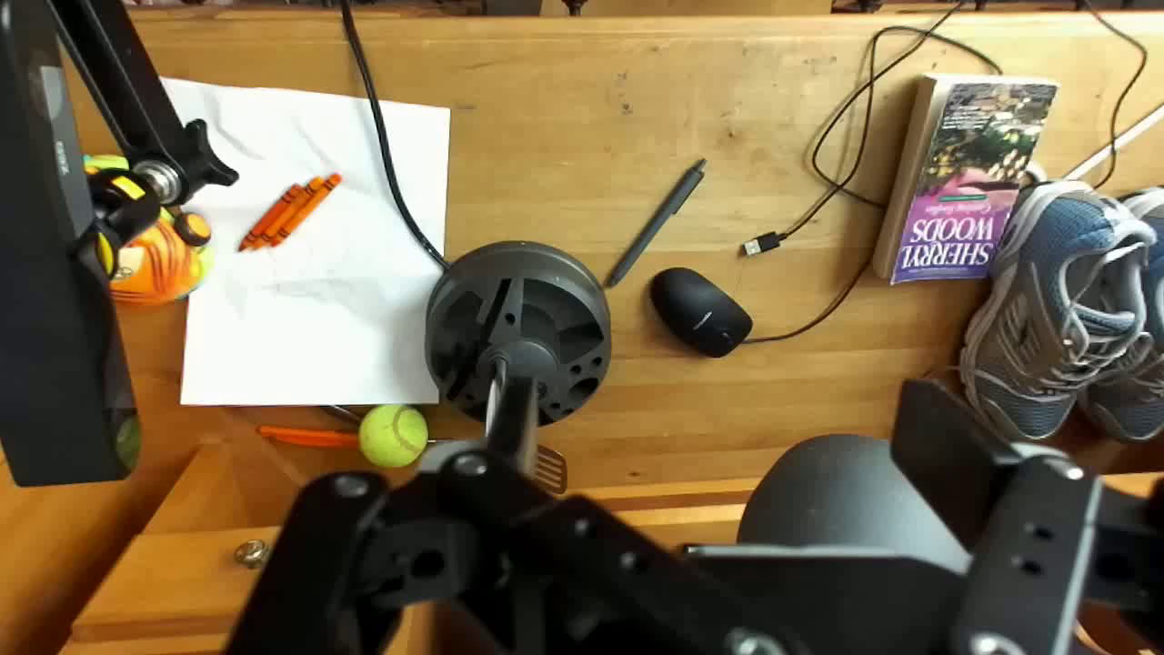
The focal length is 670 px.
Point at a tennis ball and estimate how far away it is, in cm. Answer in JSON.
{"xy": [392, 436], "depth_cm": 61.1}
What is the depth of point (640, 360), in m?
0.661
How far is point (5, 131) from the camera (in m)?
0.187
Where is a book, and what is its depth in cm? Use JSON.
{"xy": [968, 177], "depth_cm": 55.1}
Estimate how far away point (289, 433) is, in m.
0.656
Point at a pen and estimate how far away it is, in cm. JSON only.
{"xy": [656, 224], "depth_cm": 58.9}
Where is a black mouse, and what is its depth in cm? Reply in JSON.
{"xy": [698, 311], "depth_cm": 60.8}
